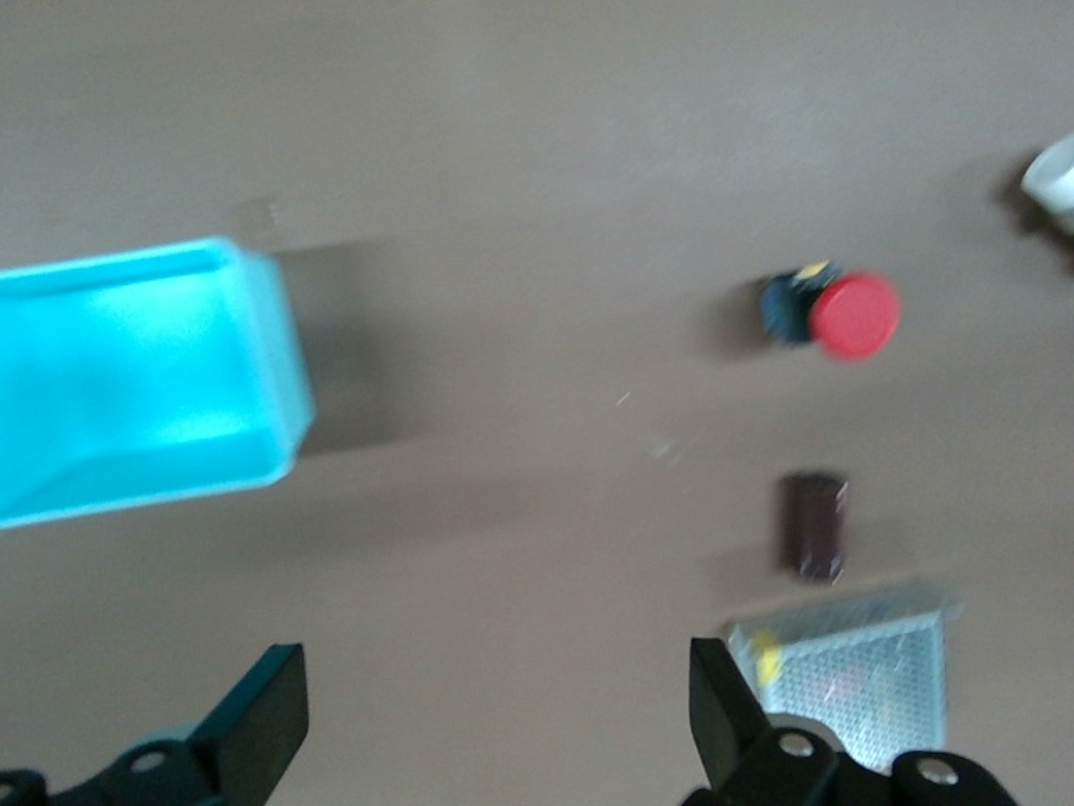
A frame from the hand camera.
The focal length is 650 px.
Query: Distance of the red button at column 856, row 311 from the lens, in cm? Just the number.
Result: 29.2
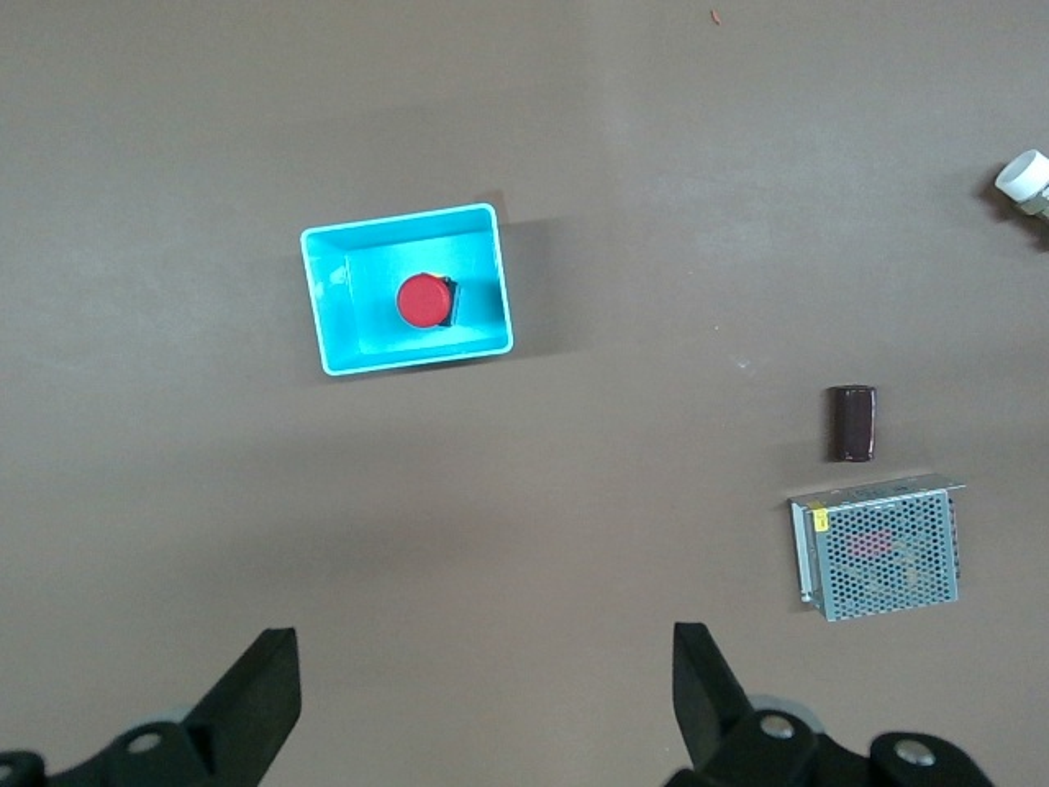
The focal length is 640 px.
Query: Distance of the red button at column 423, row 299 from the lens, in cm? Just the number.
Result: 45.7
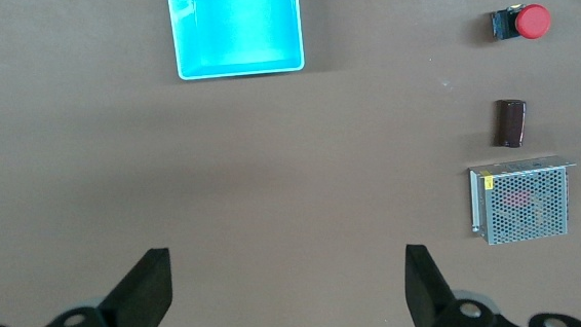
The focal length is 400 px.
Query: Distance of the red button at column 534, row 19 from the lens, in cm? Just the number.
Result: 44.8
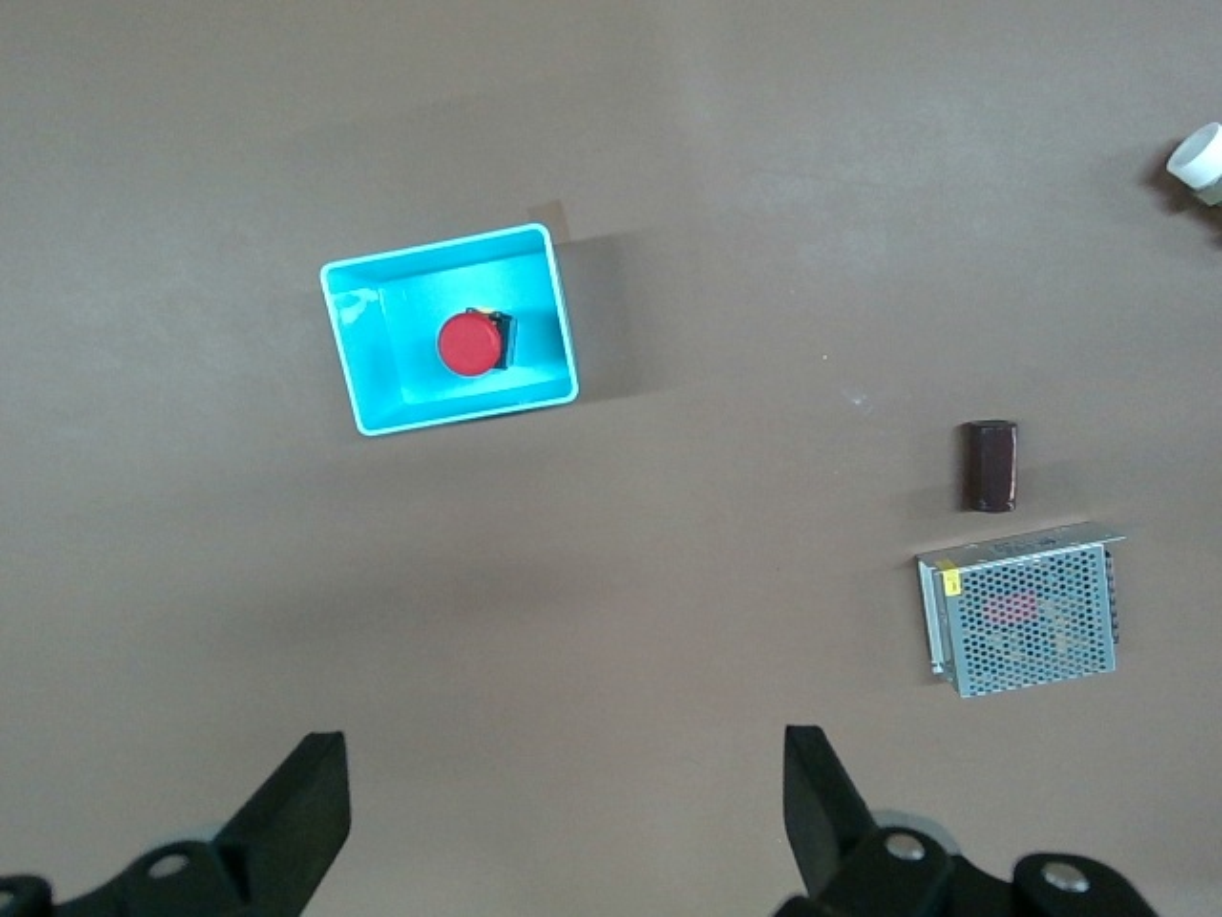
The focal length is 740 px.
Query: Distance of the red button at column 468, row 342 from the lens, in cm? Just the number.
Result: 44.7
